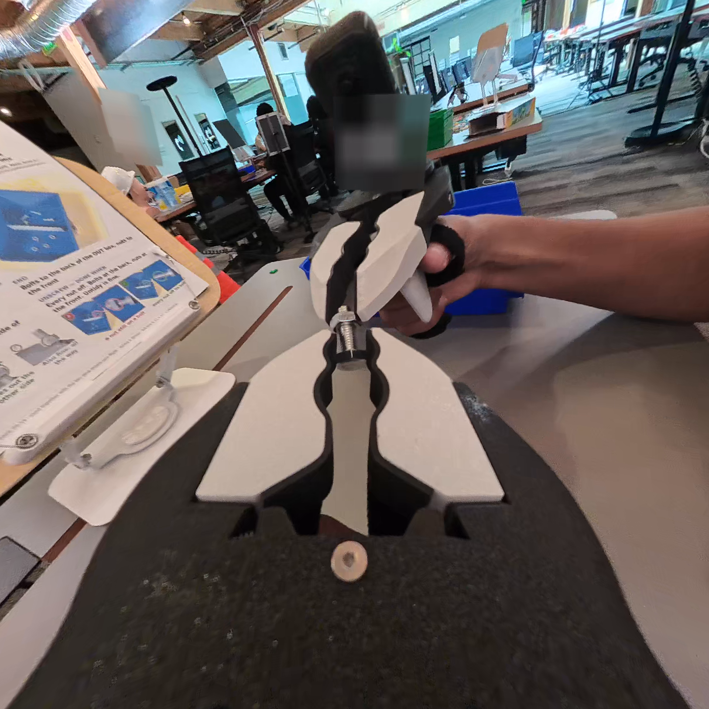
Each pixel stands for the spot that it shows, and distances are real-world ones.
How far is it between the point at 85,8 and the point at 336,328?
5.725 m

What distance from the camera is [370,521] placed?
0.240 m

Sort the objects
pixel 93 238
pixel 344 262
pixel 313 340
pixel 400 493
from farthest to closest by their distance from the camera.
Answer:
1. pixel 93 238
2. pixel 344 262
3. pixel 313 340
4. pixel 400 493

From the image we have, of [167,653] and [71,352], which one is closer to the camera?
[167,653]

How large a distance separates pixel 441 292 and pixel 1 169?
1.480 feet

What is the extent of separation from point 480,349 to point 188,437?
33.5cm

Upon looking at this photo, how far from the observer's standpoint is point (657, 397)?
0.249 m

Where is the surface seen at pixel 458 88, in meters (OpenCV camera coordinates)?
(0.773, -1.978, 2.212)

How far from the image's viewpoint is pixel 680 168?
6.956 ft

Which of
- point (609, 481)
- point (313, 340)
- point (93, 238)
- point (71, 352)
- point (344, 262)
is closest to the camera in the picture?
point (313, 340)

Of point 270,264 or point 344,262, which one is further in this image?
point 270,264

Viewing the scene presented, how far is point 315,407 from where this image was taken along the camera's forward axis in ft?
0.279

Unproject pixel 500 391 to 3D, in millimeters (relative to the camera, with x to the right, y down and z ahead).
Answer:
(146, 37, 298)

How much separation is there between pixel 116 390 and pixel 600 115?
18.505ft

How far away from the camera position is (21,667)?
0.767 ft

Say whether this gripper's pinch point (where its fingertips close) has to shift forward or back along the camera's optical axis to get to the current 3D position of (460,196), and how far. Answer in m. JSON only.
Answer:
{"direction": "forward", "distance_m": 0.340}

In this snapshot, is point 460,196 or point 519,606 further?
point 460,196

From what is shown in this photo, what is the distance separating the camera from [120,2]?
3.676 m

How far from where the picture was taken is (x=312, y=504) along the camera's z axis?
75 millimetres

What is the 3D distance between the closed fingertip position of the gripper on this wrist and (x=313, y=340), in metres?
0.032

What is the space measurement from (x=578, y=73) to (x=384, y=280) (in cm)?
758.8

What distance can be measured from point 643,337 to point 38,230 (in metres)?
0.614

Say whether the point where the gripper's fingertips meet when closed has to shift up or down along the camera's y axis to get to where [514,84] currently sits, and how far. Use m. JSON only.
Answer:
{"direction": "up", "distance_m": 2.023}

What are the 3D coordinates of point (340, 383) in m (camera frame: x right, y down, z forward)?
(-0.018, 0.036, 0.376)

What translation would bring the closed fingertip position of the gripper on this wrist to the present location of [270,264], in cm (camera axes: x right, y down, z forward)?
(-22.9, -23.4, 66.6)

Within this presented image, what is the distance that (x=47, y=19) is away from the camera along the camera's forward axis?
3.366 metres

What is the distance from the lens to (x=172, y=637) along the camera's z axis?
4.1cm
